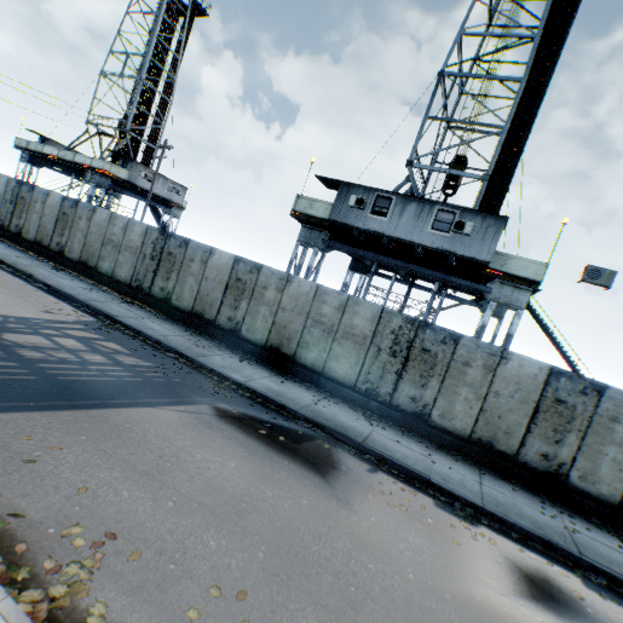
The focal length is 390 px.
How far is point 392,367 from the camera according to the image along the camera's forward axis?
41.4 feet

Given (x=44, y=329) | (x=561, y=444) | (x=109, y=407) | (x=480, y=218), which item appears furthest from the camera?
(x=480, y=218)

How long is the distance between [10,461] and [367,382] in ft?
32.2

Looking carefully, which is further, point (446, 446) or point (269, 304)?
point (269, 304)

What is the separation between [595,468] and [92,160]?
3620 centimetres

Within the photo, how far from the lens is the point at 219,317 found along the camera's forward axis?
15127 millimetres

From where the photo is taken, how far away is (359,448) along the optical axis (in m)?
9.85

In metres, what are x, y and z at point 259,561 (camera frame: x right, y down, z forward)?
(-0.68, 3.24, 5.01)

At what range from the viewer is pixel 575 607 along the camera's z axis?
6658 millimetres

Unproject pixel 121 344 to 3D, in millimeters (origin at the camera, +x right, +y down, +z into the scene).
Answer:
(-5695, 985, 11307)

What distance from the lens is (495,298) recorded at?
53.1 feet

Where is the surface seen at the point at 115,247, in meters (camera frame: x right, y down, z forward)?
(-9.07, -2.95, 17.41)

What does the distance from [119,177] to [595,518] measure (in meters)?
35.0

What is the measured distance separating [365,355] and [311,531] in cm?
743

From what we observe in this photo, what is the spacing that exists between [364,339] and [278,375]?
319 centimetres

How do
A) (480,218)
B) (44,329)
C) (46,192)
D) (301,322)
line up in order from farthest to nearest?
(46,192) → (480,218) → (301,322) → (44,329)

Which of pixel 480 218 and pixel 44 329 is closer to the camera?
pixel 44 329

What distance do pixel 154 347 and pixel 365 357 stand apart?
6.86 m

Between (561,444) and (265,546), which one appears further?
(561,444)

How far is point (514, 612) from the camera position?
595 centimetres

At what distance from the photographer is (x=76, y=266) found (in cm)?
1825

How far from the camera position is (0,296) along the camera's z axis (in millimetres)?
11546

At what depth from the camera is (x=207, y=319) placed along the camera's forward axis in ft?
50.3
